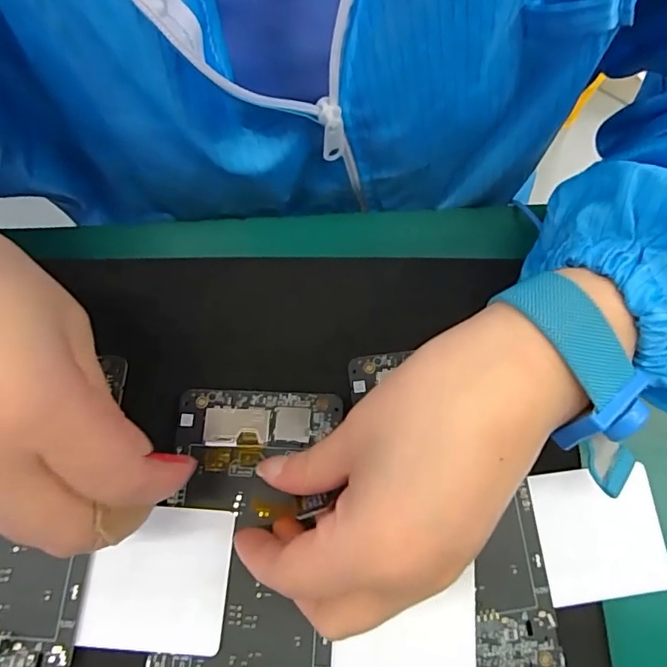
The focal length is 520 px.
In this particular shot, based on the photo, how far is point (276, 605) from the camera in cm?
21.0

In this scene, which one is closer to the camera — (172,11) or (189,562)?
(172,11)

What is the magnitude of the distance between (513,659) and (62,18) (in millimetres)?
308

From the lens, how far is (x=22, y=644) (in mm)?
206

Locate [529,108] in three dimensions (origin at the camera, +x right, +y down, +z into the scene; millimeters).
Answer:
(93, -105, 244)

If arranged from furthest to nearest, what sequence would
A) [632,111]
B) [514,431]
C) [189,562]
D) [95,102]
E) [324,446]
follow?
[632,111] > [95,102] > [189,562] > [324,446] > [514,431]

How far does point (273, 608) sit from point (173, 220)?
22.0 cm

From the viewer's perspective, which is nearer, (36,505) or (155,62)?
(36,505)

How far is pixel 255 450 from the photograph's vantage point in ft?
0.743

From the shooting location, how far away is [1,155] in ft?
0.838

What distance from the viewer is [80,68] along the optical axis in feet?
0.736

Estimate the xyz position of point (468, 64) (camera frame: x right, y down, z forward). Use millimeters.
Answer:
(57, -113, 220)

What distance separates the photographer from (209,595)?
0.689ft

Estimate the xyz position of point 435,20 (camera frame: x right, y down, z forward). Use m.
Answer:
(0.039, -0.120, 0.202)

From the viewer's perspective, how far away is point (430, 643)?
20.2cm

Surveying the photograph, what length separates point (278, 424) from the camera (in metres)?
0.229

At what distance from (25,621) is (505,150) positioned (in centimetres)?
30.2

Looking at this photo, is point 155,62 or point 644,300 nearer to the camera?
point 644,300

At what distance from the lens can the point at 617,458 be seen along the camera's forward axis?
0.194 meters

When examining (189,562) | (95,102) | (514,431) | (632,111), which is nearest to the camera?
(514,431)

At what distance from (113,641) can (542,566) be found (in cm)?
17.9

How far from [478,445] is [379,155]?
16.6cm

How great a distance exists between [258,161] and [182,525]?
16.7cm
